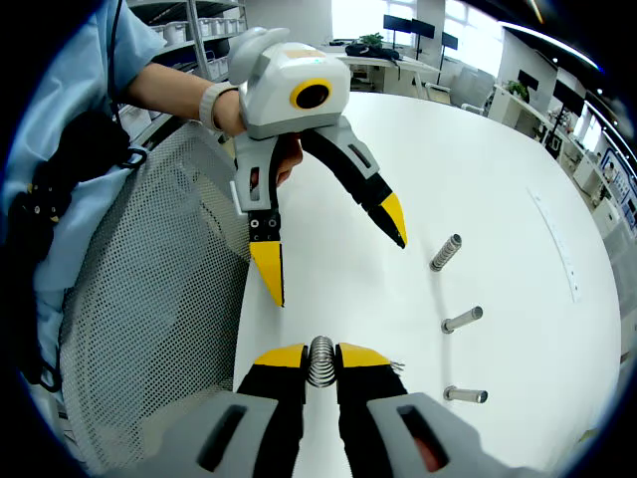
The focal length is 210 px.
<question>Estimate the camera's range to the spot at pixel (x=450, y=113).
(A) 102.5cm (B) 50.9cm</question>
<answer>(B)</answer>
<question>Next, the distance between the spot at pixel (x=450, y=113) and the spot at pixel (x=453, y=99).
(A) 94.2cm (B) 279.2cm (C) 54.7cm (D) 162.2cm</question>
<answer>(D)</answer>
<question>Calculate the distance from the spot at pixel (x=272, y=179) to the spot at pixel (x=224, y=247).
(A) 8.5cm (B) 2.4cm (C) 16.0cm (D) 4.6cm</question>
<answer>(C)</answer>
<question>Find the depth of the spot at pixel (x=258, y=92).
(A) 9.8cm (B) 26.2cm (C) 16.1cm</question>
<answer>(A)</answer>
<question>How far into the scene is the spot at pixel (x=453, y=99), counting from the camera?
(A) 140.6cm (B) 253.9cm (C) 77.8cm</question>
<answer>(A)</answer>
